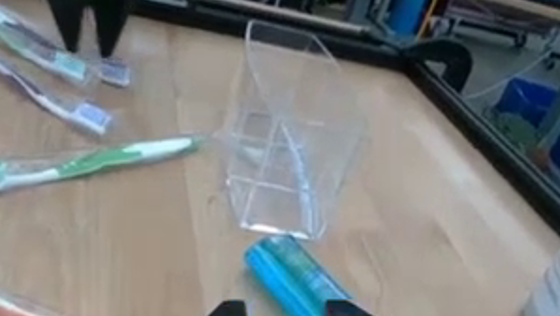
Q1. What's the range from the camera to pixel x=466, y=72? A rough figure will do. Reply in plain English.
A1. From the viewpoint of this photo, pixel x=466, y=72 is 804 millimetres away.

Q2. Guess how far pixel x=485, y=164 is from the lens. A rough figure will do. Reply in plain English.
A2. Pixel x=485, y=164 has a depth from the camera of 591 millimetres.

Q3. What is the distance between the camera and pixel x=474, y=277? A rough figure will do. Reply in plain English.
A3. The camera sees pixel x=474, y=277 at a depth of 402 millimetres.

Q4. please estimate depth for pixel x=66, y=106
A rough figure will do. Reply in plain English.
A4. In camera coordinates, pixel x=66, y=106 has a depth of 446 millimetres.

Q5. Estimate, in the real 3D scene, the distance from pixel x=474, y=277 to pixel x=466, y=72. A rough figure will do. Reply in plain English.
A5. The segment joining pixel x=474, y=277 and pixel x=466, y=72 has a length of 455 millimetres.

